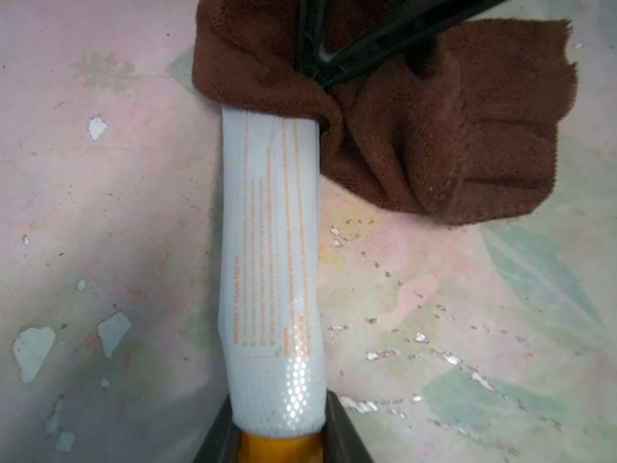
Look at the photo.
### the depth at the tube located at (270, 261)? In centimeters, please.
roughly 8.6cm

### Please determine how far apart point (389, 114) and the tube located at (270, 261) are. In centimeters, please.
roughly 6.8cm

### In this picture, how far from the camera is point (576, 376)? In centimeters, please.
roughly 10.3cm

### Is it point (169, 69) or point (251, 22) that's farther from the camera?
point (169, 69)

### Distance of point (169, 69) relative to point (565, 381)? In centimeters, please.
roughly 20.8cm

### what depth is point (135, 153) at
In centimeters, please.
roughly 11.6cm

